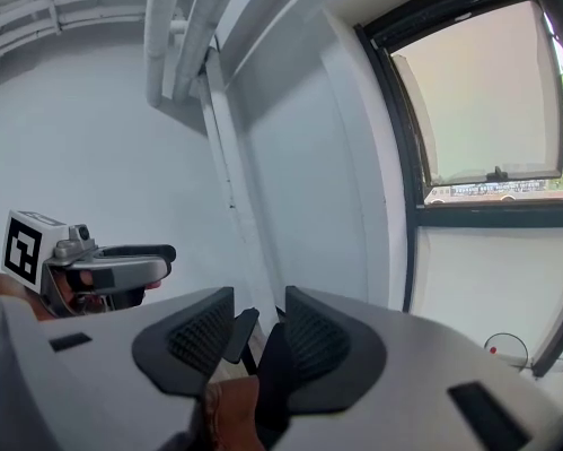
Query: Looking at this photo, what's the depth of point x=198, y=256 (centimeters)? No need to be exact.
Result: 122 centimetres
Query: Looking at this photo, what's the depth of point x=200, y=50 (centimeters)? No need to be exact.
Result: 55 centimetres
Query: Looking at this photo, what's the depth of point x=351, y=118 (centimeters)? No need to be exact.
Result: 50 centimetres
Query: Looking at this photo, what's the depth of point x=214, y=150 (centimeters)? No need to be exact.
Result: 94 centimetres
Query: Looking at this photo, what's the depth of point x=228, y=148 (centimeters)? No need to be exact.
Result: 81 centimetres
